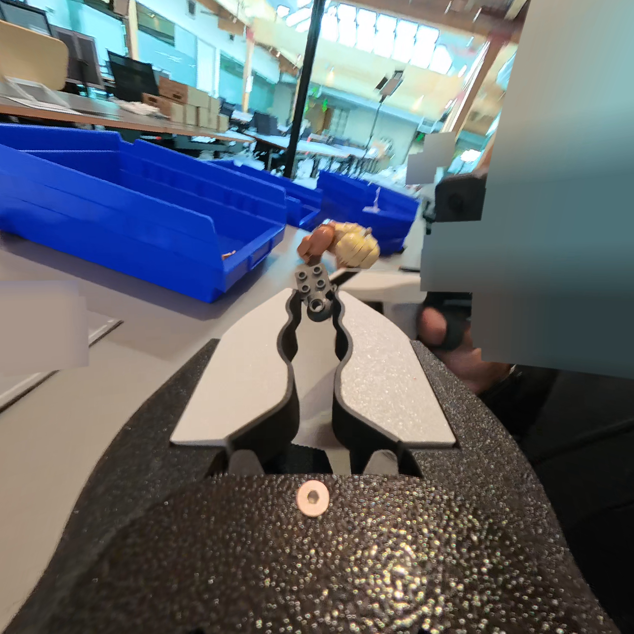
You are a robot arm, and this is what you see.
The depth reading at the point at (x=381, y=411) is 6.9cm.
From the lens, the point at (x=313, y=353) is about 27.9cm away.
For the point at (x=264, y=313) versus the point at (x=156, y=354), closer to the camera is the point at (x=264, y=313).
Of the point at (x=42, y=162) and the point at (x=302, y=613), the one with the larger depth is the point at (x=42, y=162).
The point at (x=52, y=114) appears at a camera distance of 124.0cm.
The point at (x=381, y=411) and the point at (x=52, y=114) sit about 196.8cm from each other.
